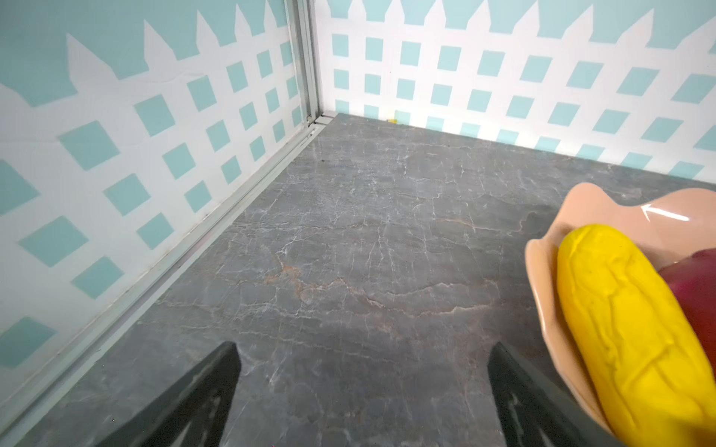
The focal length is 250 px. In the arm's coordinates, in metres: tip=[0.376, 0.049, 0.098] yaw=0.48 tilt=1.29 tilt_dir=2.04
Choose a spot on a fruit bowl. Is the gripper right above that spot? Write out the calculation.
Fruit bowl: pixel (655, 231)
Where the gripper would land: (356, 417)
Offset right in the image: about 0.250 m
Offset up in the image: about 0.107 m
Image right, in the arm's axes = (cos(yaw), sin(yaw)) = (cos(0.48), sin(0.48)) = (0.887, 0.462)
Image up, in the arm's axes = (-sin(yaw), cos(yaw)) = (-0.462, 0.887)
Move = offset right * image right + offset up * image up = 0.250 * (0.887, 0.462) + 0.107 * (-0.462, 0.887) = (0.172, 0.210) m
Target = tip + move = (0.376, 0.049) + (0.172, 0.210) = (0.548, 0.259) m
Length of the move = sqrt(0.172^2 + 0.210^2) = 0.271 m
Lined up (within 0.02 m)? 0.271 >= 0.02, so no
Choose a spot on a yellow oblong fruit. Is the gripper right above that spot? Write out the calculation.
Yellow oblong fruit: pixel (635, 337)
Where the gripper would land: (356, 417)
Offset right in the image: about 0.138 m
Offset up in the image: about 0.017 m
Image right, in the arm's axes = (cos(yaw), sin(yaw)) = (cos(0.48), sin(0.48)) = (0.887, 0.462)
Image up, in the arm's axes = (-sin(yaw), cos(yaw)) = (-0.462, 0.887)
Move = offset right * image right + offset up * image up = 0.138 * (0.887, 0.462) + 0.017 * (-0.462, 0.887) = (0.115, 0.079) m
Target = tip + move = (0.376, 0.049) + (0.115, 0.079) = (0.491, 0.128) m
Length of the move = sqrt(0.115^2 + 0.079^2) = 0.140 m
Lined up (within 0.02 m)? 0.140 >= 0.02, so no
